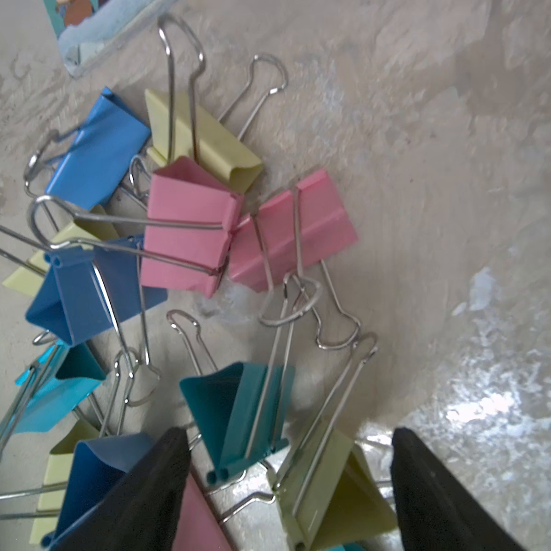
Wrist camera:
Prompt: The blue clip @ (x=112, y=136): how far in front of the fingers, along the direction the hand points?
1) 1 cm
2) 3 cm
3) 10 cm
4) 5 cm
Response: 3

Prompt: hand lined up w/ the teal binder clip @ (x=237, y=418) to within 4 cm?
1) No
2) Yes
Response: 2

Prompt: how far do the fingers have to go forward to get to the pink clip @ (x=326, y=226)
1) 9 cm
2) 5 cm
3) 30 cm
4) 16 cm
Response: 2

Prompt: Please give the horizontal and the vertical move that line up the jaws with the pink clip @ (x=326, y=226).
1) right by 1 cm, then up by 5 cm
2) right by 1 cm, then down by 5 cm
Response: 1

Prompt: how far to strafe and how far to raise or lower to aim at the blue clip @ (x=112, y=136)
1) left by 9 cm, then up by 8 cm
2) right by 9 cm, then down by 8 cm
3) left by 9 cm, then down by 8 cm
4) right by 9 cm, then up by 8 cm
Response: 1

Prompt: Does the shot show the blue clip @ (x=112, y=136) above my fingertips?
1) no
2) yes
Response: 2

